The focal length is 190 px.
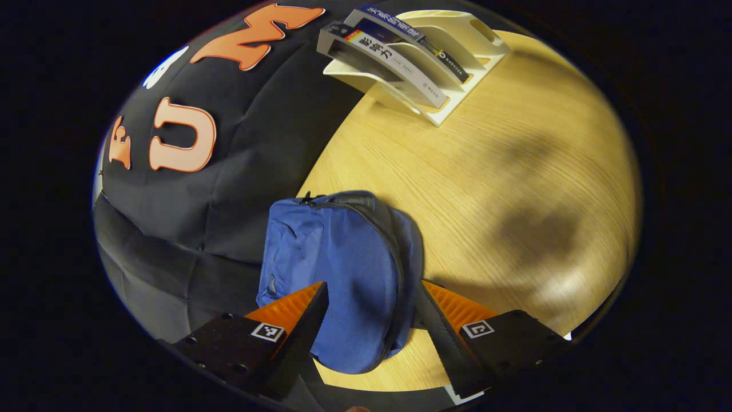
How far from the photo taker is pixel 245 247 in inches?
27.77

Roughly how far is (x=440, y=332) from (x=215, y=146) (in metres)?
0.744

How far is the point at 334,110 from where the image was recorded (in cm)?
56.8

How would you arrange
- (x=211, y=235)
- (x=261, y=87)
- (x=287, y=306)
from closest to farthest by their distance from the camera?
(x=287, y=306) → (x=261, y=87) → (x=211, y=235)

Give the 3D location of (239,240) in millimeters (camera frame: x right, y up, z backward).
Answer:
(-568, -165, -679)

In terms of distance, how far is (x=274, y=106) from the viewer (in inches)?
18.13

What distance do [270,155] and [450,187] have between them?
615 millimetres

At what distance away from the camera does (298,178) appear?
0.701 meters

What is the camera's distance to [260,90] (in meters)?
0.393

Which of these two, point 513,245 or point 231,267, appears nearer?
point 513,245

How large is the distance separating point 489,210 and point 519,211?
36 millimetres

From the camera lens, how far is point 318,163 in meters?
0.647

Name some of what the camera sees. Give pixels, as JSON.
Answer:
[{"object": "schoolbag", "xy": [337, 274]}, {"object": "wooden table", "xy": [514, 189]}]

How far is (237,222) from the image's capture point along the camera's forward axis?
0.648 metres

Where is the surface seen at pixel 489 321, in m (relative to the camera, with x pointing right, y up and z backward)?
(0.065, -0.067, -0.061)

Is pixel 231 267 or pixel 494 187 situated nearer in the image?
pixel 494 187

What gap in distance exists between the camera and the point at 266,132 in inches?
20.23

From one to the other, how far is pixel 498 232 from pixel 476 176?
0.259 feet
